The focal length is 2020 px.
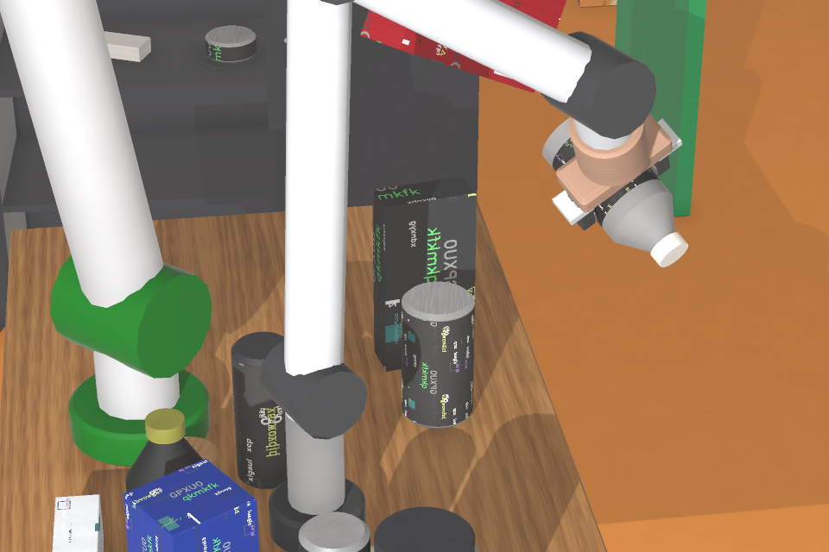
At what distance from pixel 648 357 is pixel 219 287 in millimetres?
1441

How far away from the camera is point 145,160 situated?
3512 mm

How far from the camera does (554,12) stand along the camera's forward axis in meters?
2.078

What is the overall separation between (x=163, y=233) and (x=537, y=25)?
773 millimetres

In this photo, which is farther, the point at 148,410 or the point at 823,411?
the point at 823,411

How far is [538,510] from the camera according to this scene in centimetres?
173.7

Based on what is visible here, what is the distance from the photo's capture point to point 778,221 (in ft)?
12.436

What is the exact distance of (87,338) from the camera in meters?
1.760

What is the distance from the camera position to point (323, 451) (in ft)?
5.388

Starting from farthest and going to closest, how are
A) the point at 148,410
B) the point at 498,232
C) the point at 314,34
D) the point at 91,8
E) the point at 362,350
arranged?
the point at 498,232, the point at 362,350, the point at 148,410, the point at 91,8, the point at 314,34

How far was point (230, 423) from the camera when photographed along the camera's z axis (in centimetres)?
185.2

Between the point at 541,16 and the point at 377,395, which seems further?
the point at 541,16

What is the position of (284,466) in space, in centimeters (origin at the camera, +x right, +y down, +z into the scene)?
(-11.3, 16.5, 175.3)

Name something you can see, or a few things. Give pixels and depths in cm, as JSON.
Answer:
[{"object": "can", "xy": [257, 415], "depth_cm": 172.0}]

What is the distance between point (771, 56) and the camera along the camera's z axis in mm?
4453

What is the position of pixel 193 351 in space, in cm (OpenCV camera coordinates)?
(-19.6, 6.7, 178.4)

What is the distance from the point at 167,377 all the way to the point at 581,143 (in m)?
0.433

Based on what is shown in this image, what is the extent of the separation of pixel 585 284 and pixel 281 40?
0.831m
